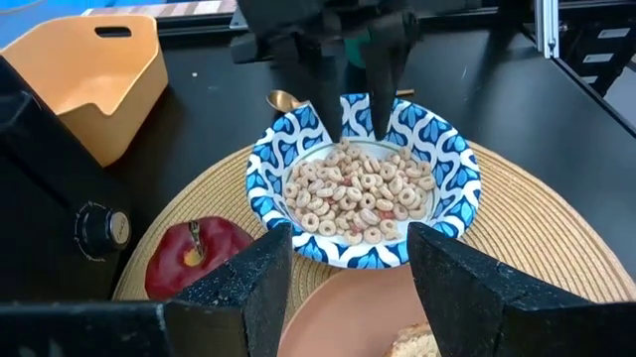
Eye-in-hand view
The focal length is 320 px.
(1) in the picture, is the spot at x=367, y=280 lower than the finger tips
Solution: Yep.
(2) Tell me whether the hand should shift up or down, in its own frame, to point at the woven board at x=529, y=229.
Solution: In gripper coordinates, the vertical direction toward the woven board at x=529, y=229 is down.
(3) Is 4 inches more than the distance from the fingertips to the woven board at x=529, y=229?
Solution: Nope.
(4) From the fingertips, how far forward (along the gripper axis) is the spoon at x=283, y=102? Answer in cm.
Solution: The forward distance from the fingertips along the gripper's pointing direction to the spoon at x=283, y=102 is 28.9 centimetres.
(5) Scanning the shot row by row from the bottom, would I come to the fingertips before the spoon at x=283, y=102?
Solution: Yep.
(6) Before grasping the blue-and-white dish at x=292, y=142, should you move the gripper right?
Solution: Nope.
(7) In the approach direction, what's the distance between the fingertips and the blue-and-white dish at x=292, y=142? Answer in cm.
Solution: Moving straight along its axis, the tool tip reaches the level of the blue-and-white dish at x=292, y=142 after 19.8 centimetres.
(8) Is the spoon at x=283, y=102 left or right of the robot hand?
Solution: To grasp the spoon at x=283, y=102, the jaws have to slide left.
